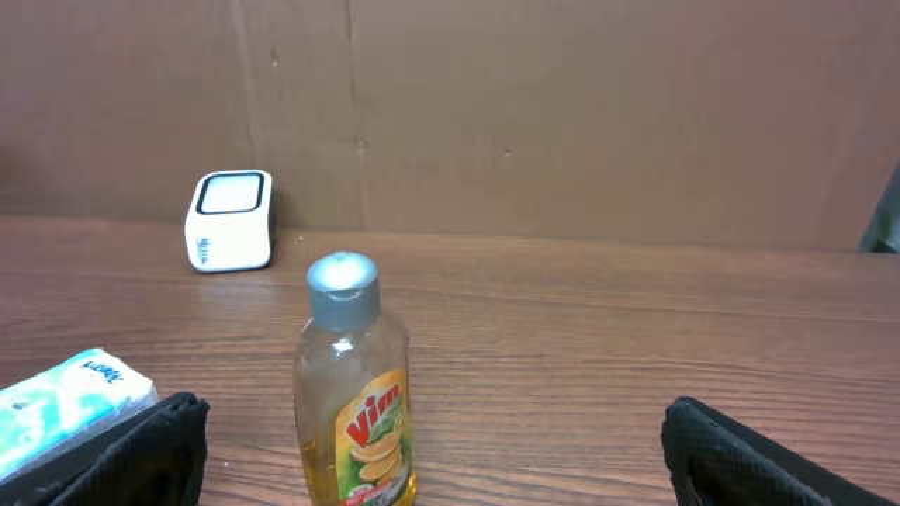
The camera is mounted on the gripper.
Query: Someone directly behind the camera, looking where it looks, wants to face the teal packet @ (82,395). Should they turn right or left?
[1] right
[2] left
Result: [2]
Query: If the teal packet @ (82,395) is handed over to where the bottle @ (352,385) sits, which way does it travel in the image, left or right?
[1] right
[2] left
Result: [1]
